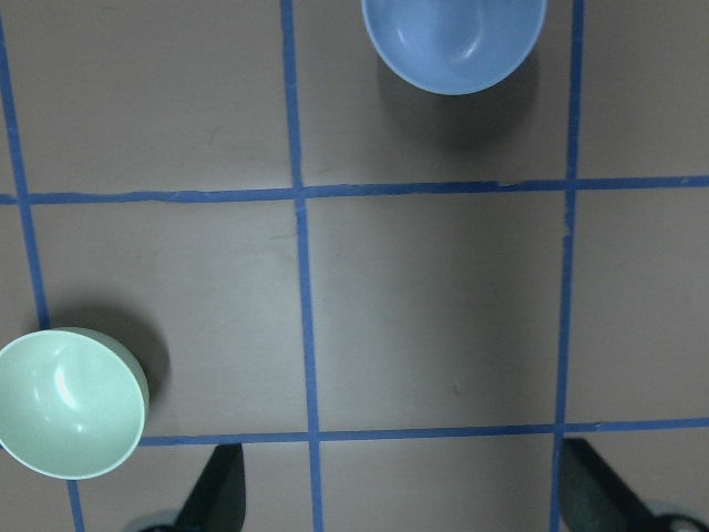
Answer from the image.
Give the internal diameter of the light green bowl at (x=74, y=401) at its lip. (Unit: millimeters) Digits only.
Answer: 125
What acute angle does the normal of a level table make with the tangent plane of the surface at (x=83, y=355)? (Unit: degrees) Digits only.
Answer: 82
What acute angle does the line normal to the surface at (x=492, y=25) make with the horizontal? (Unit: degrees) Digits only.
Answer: 41
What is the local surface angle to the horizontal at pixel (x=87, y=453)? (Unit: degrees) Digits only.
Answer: 55
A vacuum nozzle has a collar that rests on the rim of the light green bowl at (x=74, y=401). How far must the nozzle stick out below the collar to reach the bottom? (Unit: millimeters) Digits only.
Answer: 42
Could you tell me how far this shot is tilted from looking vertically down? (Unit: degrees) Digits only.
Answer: 12
